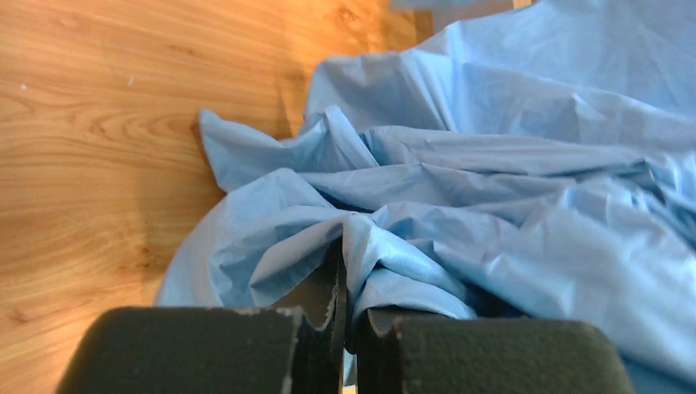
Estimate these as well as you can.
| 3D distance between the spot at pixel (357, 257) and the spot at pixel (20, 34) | 265 millimeters. |
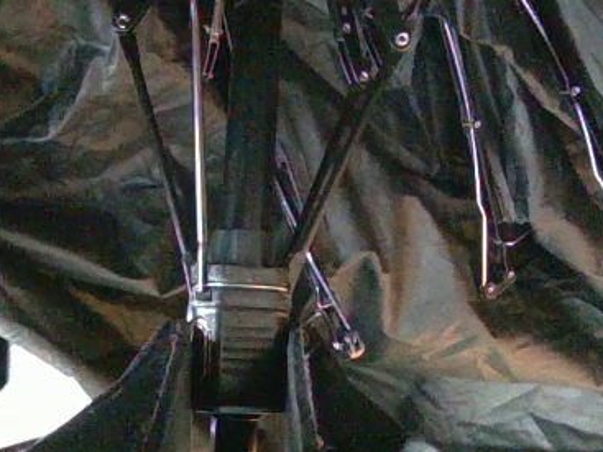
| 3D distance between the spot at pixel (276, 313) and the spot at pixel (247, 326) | 6 millimeters. |
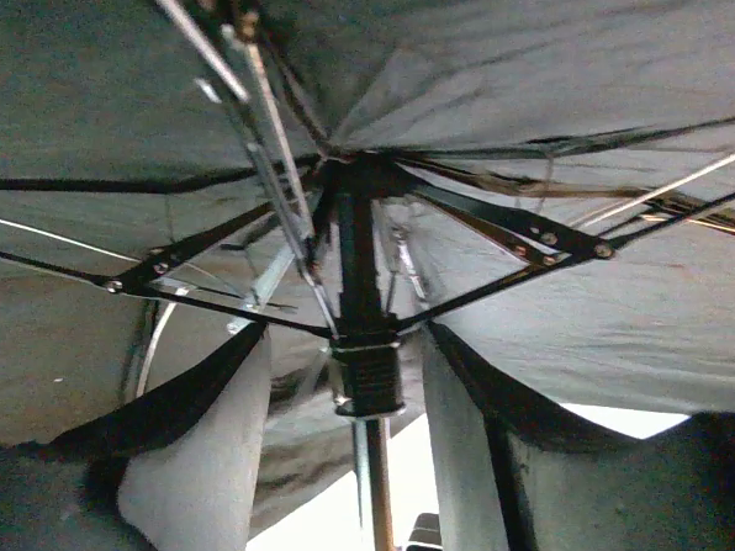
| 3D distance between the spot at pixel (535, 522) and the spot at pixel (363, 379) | 95 millimeters. |
